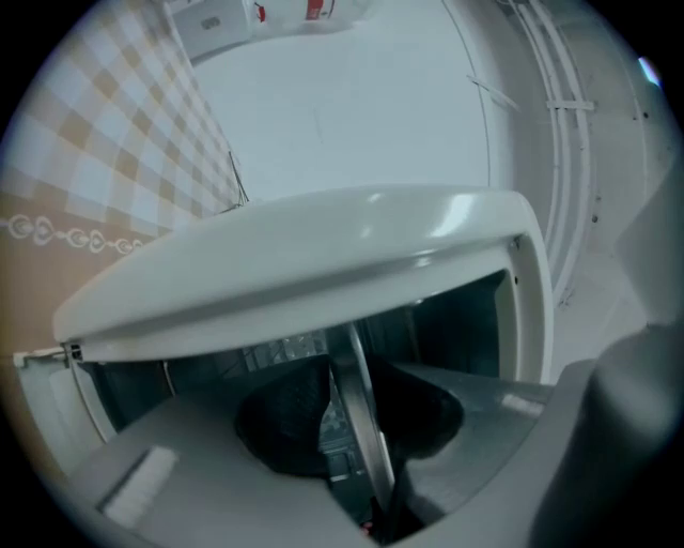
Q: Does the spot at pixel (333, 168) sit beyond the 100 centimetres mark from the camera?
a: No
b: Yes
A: a
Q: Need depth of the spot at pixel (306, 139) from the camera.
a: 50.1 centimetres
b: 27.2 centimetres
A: a
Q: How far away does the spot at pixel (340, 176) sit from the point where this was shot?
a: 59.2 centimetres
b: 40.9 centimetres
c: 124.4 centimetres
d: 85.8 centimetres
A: a
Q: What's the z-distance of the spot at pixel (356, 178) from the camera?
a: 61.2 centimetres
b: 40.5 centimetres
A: a
